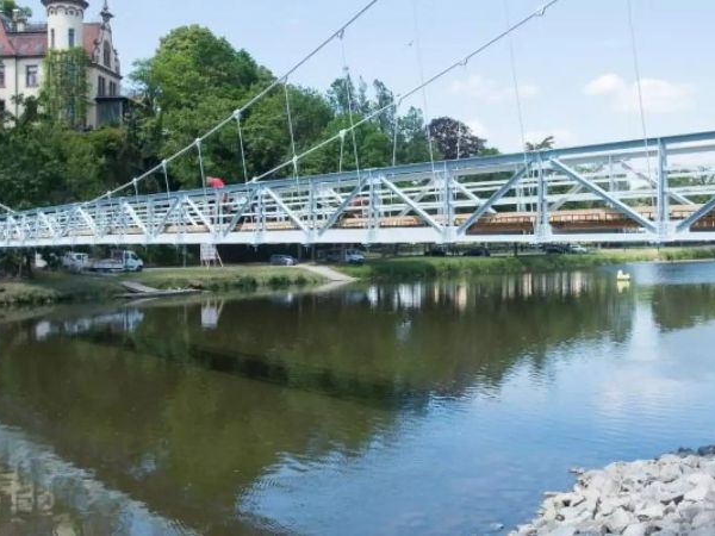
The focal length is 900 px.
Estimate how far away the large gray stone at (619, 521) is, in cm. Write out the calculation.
Edges: (606, 529), (632, 514)
Physical span ≈ 34.4 cm
Span in pixels = √((632 − 606)² + (529 − 514)²) = 30 px
Distance = focal length × physical span / span in pixels = 900 × 34.4 / 30 = 1032.0 cm
